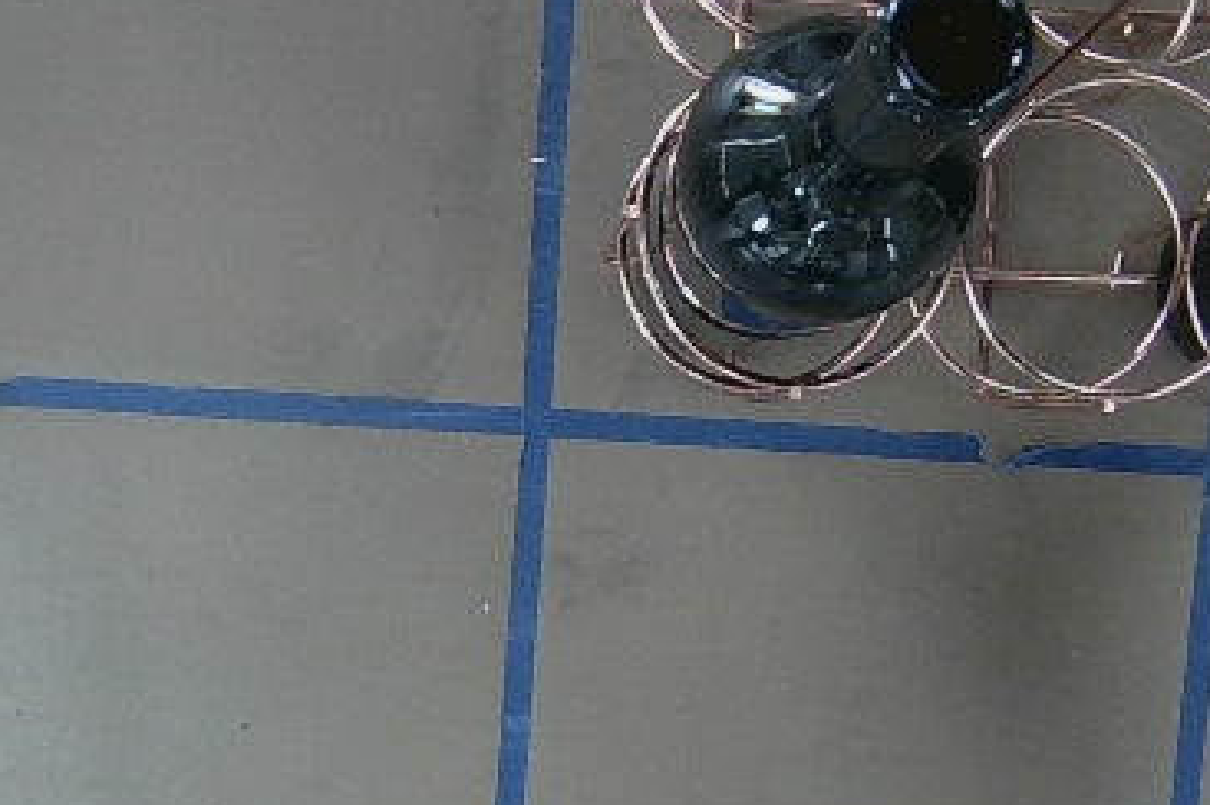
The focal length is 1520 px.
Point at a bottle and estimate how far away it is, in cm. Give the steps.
Location: (829, 140)
Edges: (814, 18), (923, 288)
Span in pixels = √((923 - 814)² + (288 - 18)²) = 291 px
True span ≈ 6.6 cm
Depth = focal length · true span / span in pixels = 1520 · 6.6 / 291 = 34.5 cm
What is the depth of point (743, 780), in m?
0.532
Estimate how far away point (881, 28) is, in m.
0.266
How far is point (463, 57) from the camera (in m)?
0.505
